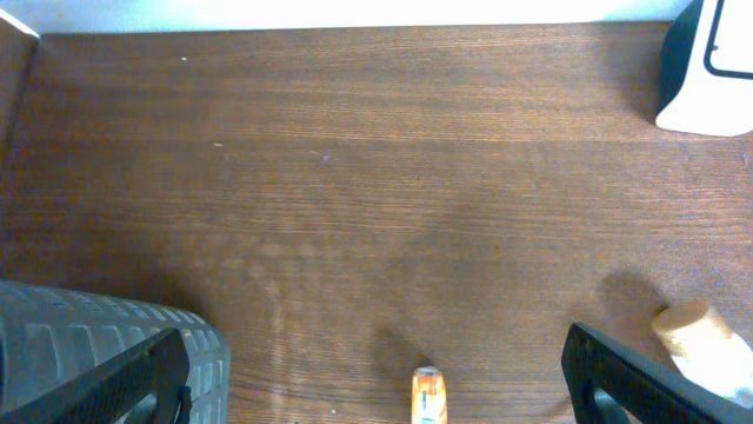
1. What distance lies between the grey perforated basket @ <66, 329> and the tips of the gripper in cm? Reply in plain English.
Distance from the fingertips to the grey perforated basket @ <66, 329>: 16.8 cm.
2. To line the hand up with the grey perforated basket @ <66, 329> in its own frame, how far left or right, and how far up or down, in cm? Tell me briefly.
Shift 14.5 cm left and 5.5 cm down.
